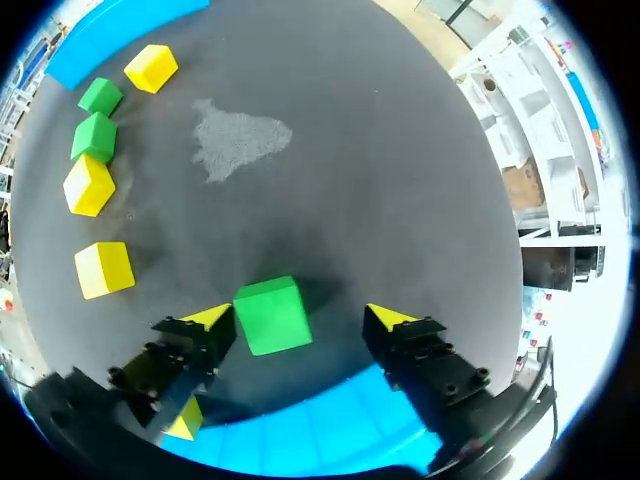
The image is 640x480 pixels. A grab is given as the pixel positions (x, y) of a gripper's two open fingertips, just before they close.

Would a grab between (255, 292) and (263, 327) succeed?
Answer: No

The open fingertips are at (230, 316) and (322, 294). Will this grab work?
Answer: Yes

